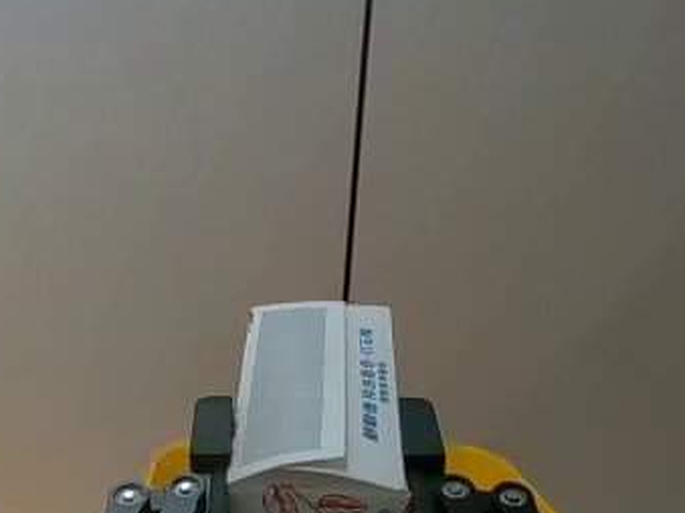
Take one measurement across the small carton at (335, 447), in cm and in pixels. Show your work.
Real size ≈ 3.3 cm
Edge pixels: (233, 447), (401, 447)
Size in the image = 401 - 233 = 168 px
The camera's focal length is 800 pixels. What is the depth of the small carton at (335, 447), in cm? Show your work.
Depth = focal length · real size / size in the image = 800 · 3.3 / 168 = 15.7 cm
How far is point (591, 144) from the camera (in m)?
0.465
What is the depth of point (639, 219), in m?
0.477
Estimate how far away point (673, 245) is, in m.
0.482
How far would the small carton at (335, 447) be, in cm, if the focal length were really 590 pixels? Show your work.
Depth = focal length · real size / size in the image = 590 · 3.3 / 168 = 11.6 cm
